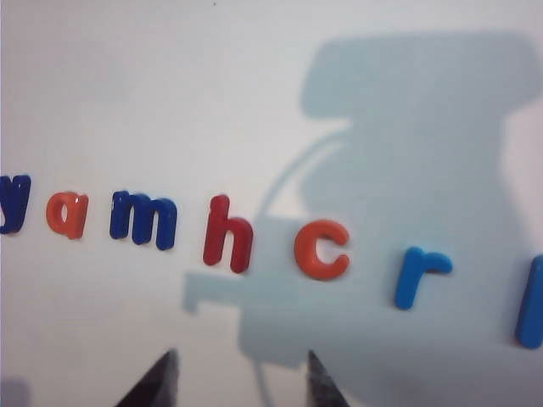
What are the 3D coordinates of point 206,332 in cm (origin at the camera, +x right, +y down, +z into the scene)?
(-3.3, 6.1, 18.1)

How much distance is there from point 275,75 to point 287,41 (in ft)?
0.046

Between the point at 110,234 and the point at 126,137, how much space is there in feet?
0.157

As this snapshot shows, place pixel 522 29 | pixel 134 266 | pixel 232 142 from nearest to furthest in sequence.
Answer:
pixel 522 29 < pixel 232 142 < pixel 134 266

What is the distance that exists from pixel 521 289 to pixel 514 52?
0.269ft

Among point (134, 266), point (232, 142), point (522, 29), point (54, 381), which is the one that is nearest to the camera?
point (522, 29)

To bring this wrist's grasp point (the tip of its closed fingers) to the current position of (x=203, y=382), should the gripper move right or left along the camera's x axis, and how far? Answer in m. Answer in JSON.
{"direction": "left", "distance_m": 0.026}

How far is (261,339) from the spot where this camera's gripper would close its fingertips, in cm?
8.0

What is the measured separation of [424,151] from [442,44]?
0.038m

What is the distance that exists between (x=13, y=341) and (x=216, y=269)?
0.146 meters

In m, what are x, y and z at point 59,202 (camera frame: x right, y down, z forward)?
(-0.112, 0.000, 0.201)

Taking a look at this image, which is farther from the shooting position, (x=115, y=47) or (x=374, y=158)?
(x=115, y=47)

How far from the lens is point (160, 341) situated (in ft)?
0.624

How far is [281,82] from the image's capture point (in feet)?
0.523

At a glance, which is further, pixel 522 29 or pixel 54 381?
pixel 54 381

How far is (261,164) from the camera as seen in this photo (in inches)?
6.50

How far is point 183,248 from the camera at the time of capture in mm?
182

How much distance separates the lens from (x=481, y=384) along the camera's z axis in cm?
14.4

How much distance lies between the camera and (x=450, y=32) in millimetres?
138

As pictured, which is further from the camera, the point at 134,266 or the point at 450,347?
the point at 134,266

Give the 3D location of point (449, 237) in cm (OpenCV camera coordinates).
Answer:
(6.4, 1.3, 14.3)

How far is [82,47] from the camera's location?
191 mm

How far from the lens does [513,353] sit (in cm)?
13.9

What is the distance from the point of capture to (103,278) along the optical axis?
199 mm

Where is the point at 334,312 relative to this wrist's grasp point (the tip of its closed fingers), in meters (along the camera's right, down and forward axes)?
(0.033, 0.008, 0.064)

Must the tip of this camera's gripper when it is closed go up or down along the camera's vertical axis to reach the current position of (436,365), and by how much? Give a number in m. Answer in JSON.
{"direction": "down", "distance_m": 0.025}

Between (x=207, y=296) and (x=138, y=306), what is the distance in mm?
40
